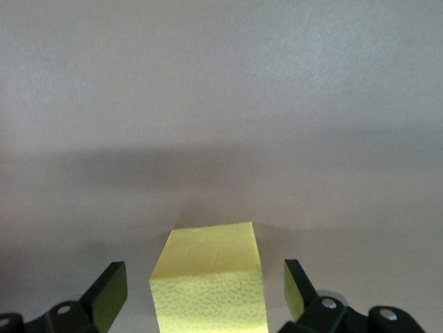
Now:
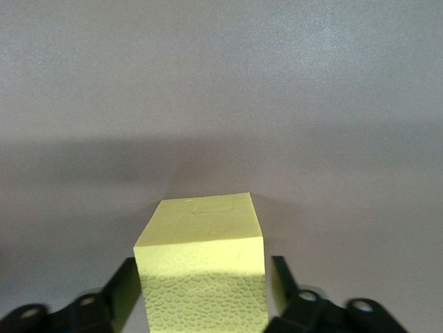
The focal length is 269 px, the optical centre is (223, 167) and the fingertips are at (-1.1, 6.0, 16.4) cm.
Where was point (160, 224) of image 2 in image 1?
[172, 256]
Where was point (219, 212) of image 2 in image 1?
[224, 243]
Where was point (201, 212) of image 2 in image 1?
[207, 243]
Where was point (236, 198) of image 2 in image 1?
[239, 228]
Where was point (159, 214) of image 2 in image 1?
[170, 245]
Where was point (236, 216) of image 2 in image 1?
[238, 248]
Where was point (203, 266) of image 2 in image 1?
[210, 295]
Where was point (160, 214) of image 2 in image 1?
[171, 244]
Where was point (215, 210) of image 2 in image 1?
[220, 241]
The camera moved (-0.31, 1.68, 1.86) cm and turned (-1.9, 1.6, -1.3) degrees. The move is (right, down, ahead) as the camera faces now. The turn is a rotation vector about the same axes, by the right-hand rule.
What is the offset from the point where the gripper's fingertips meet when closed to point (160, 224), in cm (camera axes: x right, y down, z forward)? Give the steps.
In image 1: (172, 256)
Lens distortion: small
Corrected for the turn = (172, 256) rotated by (1.9, -1.6, 1.3) degrees = (163, 245)
Disparity in y = 245 - 224 = 21 px
Pixels from centre = 245 - 167 = 78 px
Depth = (focal length · move down - pixels from centre · move ahead) / disparity = (269 · 1.68 - 78 · 1.86) / 21 = (451.92 - 145.08) / 21 = 306.84 / 21 = 14.6 cm
Right of the camera = (x - centre x) · depth / focal length = (160 - 223) · 14.6 / 269 = -3.4 cm
Down from the camera = (y - centre y) · depth / focal length = (224 - 167) · 14.6 / 269 = 3.1 cm
Offset = (right, down, depth) - fingertips = (-3.4, 3.1, 14.6) - (-1.1, 6.0, 16.4) = (-2.3, -2.9, -1.8) cm
Between the fingers? no
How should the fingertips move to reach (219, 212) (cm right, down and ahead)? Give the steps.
In image 1: (224, 243)
Lens distortion: small
Corrected for the turn = (224, 243) rotated by (1.9, -1.6, 1.3) degrees = (215, 233)
Disparity in y = 233 - 212 = 21 px
Pixels from centre = 233 - 167 = 66 px
Depth = (focal length · move down - pixels from centre · move ahead) / disparity = (269 · 1.68 - 66 · 1.86) / 21 = (451.92 - 122.76) / 21 = 329.16 / 21 = 15.7 cm
Right of the camera = (x - centre x) · depth / focal length = (219 - 223) · 15.7 / 269 = -0.2 cm
Down from the camera = (y - centre y) · depth / focal length = (212 - 167) · 15.7 / 269 = 2.6 cm
Offset = (right, down, depth) - fingertips = (-0.2, 2.6, 15.7) - (-1.1, 6.0, 16.4) = (0.9, -3.4, -0.7) cm
Between the fingers? no
